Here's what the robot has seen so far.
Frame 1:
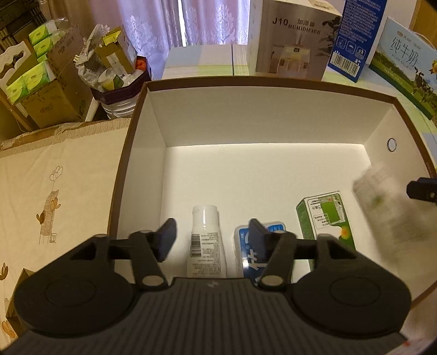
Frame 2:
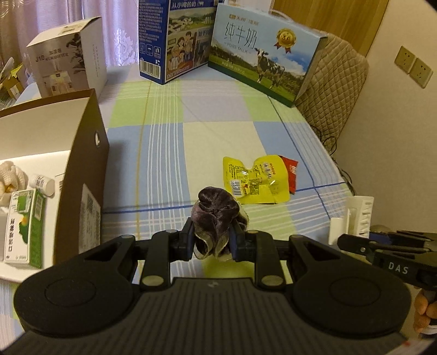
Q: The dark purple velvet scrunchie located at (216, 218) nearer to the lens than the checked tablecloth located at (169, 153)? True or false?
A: true
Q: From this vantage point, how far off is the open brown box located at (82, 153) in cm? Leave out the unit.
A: 18.8
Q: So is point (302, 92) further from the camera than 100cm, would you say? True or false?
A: false
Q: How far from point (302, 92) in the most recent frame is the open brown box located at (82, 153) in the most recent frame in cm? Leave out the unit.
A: 52.3
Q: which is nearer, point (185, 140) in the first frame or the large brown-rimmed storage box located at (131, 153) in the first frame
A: large brown-rimmed storage box located at (131, 153) in the first frame
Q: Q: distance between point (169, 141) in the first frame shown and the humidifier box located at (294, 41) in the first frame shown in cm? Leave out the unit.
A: 25.3
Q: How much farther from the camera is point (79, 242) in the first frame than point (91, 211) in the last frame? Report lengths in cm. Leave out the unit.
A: 28.7
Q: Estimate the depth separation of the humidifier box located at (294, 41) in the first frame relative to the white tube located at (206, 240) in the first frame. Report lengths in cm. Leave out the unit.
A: 5.1
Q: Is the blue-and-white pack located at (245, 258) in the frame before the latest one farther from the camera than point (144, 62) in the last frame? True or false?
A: false
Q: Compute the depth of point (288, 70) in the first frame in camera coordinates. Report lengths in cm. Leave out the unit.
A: 30.9
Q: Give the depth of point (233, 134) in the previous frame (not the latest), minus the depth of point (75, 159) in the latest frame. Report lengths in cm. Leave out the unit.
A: 10.2
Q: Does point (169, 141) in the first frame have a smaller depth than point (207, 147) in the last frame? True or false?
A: true
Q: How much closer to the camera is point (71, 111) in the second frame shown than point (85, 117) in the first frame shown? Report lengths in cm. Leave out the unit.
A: 57.8
